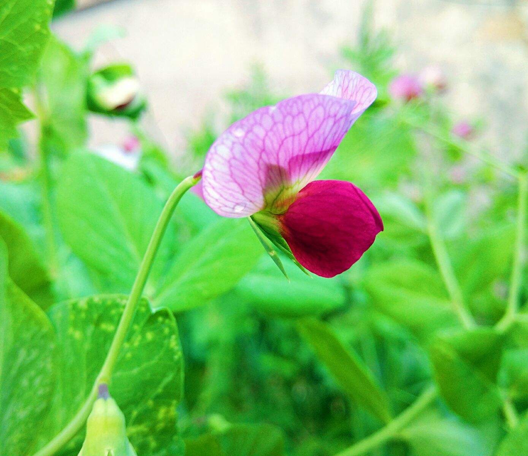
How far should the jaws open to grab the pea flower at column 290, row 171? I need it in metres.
0.024 m.

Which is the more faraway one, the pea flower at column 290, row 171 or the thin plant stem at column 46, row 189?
The thin plant stem.

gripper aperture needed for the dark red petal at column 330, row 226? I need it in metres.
0.013 m.

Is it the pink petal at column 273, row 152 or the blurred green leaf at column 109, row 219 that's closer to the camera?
The pink petal.

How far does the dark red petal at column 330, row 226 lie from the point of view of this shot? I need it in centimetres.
9.8 cm.

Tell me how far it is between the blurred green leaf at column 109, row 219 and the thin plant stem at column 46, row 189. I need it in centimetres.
2.3 cm.

